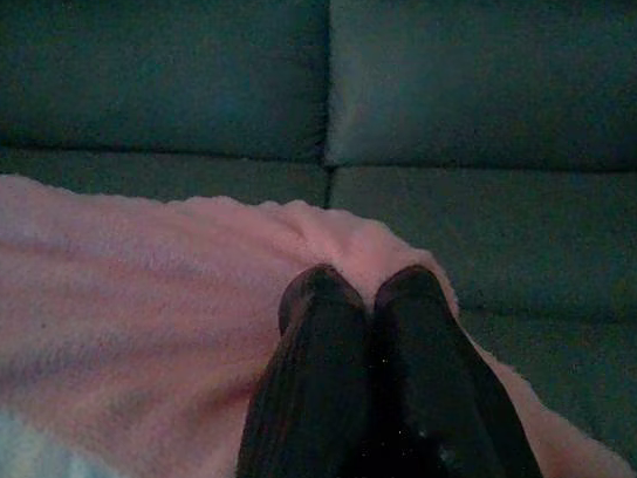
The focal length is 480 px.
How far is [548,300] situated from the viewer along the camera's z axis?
42.9 cm

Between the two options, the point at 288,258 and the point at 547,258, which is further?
the point at 547,258

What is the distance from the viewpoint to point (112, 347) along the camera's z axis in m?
0.09

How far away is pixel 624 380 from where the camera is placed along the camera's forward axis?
0.34 metres

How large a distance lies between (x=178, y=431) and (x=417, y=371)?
4.2 cm

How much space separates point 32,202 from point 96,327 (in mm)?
50

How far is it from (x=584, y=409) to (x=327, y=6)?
62.2 centimetres

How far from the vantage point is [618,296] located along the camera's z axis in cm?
43.3

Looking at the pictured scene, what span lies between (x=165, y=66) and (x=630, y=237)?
64.3 cm

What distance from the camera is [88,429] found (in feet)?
0.25

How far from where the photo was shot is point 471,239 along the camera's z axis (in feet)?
1.62

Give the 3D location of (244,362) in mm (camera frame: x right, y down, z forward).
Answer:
(-15, 24, 92)

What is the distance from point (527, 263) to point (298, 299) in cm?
43.6

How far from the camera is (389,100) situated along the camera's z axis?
67.7 cm

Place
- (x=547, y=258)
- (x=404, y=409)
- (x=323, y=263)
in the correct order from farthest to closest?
(x=547, y=258)
(x=323, y=263)
(x=404, y=409)

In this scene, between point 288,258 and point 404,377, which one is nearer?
point 404,377

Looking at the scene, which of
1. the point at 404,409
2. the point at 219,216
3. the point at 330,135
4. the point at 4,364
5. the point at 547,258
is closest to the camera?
the point at 404,409

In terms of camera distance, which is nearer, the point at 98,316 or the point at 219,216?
the point at 98,316

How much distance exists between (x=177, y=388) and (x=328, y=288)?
0.03m

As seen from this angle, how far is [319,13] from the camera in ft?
2.31

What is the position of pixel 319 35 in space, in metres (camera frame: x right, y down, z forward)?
(0.001, -0.300, 0.704)

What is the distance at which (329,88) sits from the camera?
703 mm

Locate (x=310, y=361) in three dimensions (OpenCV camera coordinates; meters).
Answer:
(-0.001, 0.016, 0.063)
